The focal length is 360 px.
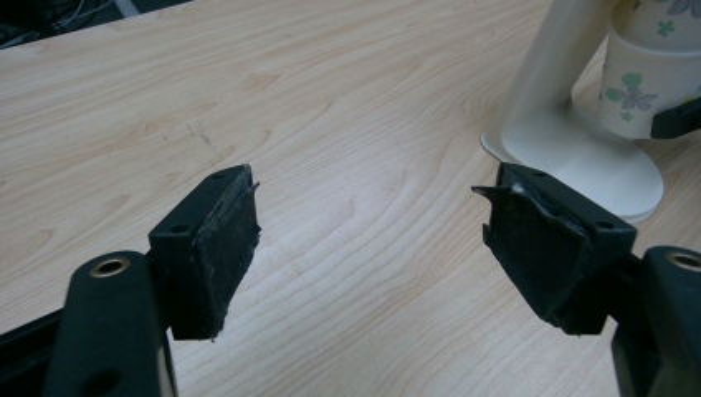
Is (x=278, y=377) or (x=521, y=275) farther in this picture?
(x=278, y=377)

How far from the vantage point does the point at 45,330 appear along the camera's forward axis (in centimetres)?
6.3

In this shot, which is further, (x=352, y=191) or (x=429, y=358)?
(x=352, y=191)

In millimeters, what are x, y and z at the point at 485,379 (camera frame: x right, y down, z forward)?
(75, 101, 198)

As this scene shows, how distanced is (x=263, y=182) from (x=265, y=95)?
0.103 m

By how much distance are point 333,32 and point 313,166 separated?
0.647ft

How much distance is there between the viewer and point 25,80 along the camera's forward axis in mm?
321

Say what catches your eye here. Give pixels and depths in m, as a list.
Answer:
- printed cup (645, 81): 0.233 m

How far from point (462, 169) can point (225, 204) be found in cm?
23.5

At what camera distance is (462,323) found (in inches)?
8.50

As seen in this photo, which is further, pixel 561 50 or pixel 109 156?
pixel 109 156

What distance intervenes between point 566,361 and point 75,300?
0.238m

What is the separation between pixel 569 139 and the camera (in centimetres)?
29.9

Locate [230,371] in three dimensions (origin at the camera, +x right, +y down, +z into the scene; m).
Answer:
(-0.065, 0.094, 0.194)

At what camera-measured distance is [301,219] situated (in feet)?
0.829

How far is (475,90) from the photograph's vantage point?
351 mm

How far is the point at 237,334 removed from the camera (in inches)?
8.07

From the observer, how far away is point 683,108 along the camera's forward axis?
9.43 inches
